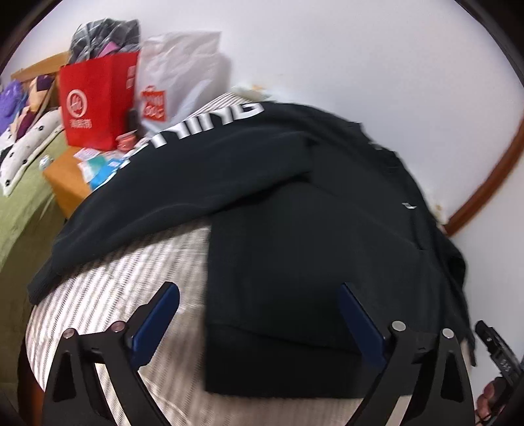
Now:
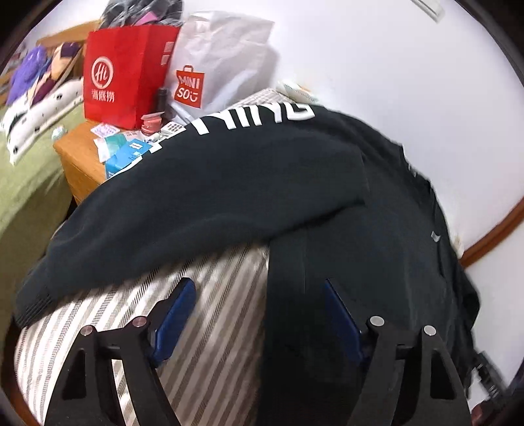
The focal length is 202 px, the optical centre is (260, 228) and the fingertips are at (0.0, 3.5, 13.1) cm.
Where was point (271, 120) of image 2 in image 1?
[220, 123]
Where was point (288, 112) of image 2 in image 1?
[236, 114]
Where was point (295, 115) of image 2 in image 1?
[242, 114]
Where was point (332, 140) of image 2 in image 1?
[281, 130]
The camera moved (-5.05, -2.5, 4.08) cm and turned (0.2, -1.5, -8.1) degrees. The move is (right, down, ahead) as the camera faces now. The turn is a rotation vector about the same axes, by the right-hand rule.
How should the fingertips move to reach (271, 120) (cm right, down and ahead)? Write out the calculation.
In image 1: (220, 123)
Lens distortion: too large to triangulate
Estimated depth ≈ 26.1 cm
Right of the camera ≈ 1.7 cm
Down from the camera ≈ -15.6 cm
From the fingertips = (right, down, depth) − fingertips = (1.7, -15.6, 26.1) − (0.0, 3.5, 13.1) = (1.7, -19.1, 13.0) cm
Between the fingers? no
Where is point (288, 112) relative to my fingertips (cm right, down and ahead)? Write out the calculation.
In image 1: (236, 114)
Lens distortion: too large to triangulate
Estimated depth ≈ 27.8 cm
Right of the camera ≈ 4.5 cm
Down from the camera ≈ -18.2 cm
From the fingertips = (right, down, depth) − fingertips = (4.5, -18.2, 27.8) − (0.0, 3.5, 13.1) = (4.5, -21.7, 14.7) cm
Between the fingers? no
